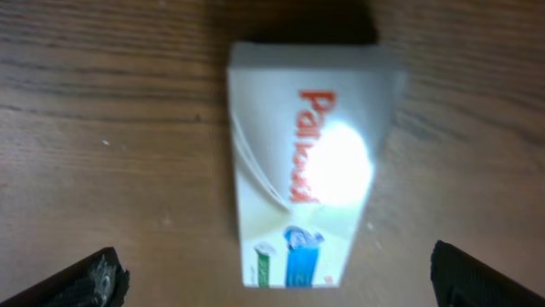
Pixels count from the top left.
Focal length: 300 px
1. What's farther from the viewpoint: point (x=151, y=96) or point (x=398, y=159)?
point (x=398, y=159)
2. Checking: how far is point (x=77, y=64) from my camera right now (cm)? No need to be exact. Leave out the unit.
10
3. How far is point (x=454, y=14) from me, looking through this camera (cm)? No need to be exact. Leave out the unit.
10
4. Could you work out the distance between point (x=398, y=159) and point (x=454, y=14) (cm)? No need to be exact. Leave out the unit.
6
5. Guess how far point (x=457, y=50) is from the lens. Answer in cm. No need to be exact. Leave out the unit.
11
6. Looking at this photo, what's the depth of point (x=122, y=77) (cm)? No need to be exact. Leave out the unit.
11
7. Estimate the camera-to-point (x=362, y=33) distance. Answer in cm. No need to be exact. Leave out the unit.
10
